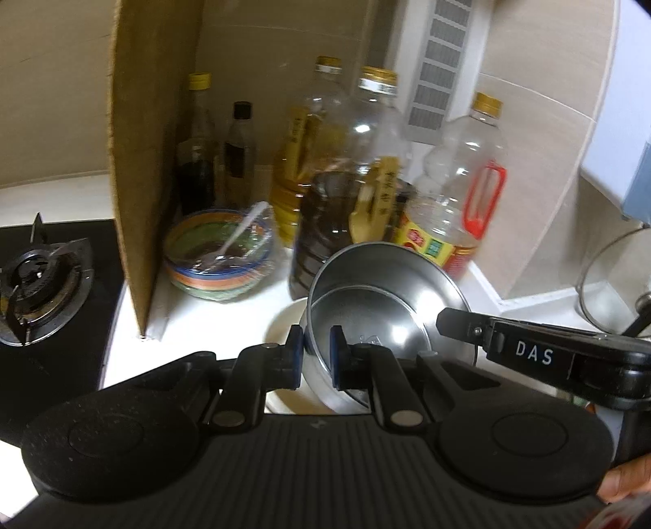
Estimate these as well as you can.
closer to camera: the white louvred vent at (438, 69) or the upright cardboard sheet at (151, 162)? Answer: The upright cardboard sheet
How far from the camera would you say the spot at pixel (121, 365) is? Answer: 0.264 m
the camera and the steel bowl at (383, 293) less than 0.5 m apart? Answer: Yes
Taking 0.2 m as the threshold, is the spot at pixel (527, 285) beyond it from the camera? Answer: Yes
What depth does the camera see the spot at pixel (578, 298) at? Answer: 0.424 m
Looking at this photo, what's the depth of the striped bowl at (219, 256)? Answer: 0.320 m
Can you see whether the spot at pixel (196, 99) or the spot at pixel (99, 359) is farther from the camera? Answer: The spot at pixel (196, 99)
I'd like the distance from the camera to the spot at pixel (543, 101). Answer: 0.261 m
